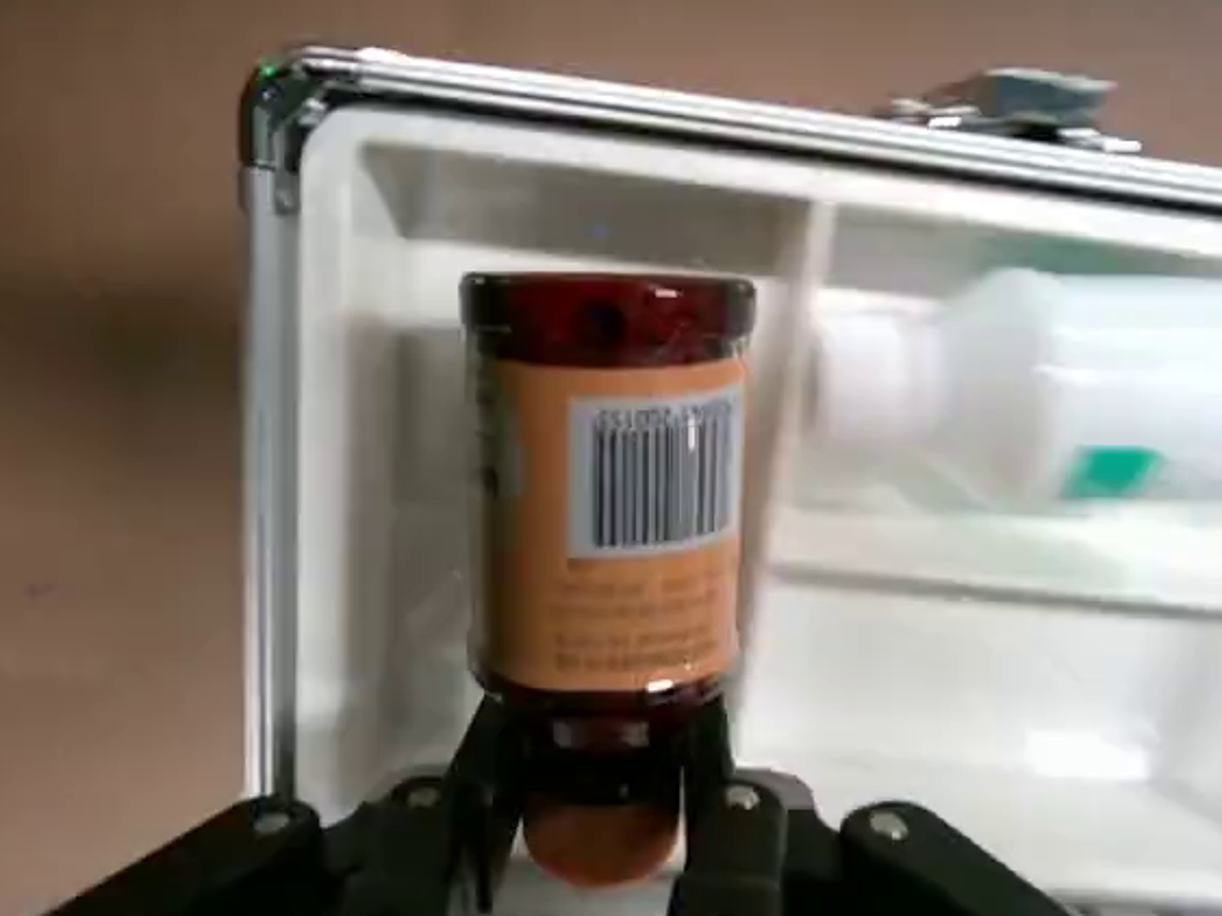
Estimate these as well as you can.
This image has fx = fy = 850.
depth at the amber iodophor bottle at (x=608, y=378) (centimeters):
11.0
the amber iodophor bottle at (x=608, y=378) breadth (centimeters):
3.8
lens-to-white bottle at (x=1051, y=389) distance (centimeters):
14.3
